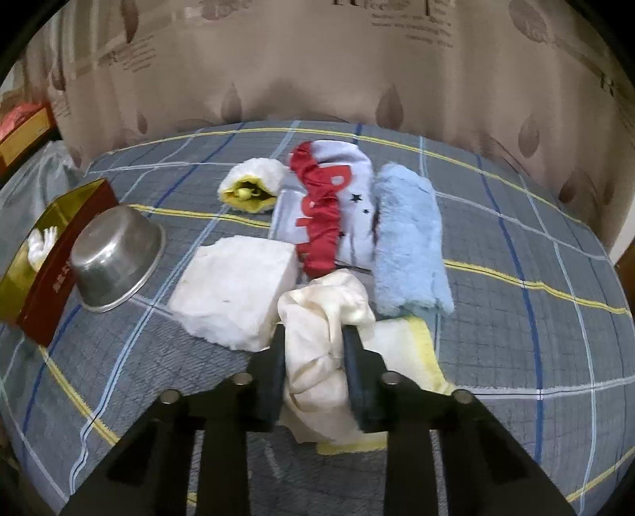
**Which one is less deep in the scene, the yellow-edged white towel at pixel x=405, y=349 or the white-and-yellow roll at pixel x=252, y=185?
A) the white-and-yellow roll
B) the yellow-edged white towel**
B

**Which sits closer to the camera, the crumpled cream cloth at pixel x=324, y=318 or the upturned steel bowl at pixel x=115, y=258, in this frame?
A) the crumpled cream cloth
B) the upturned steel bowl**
A

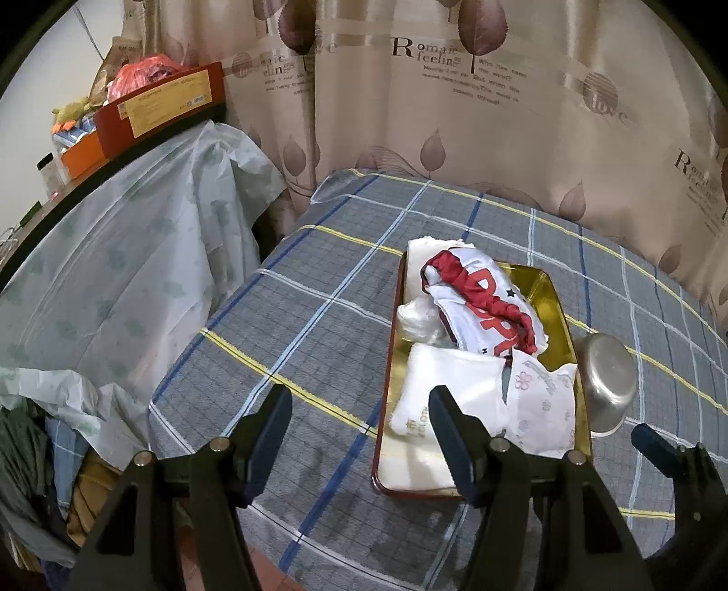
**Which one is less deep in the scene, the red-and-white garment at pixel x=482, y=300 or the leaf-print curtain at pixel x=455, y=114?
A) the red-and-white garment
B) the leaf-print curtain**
A

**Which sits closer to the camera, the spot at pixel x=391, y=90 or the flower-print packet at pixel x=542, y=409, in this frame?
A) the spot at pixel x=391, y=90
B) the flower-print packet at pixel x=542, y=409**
B

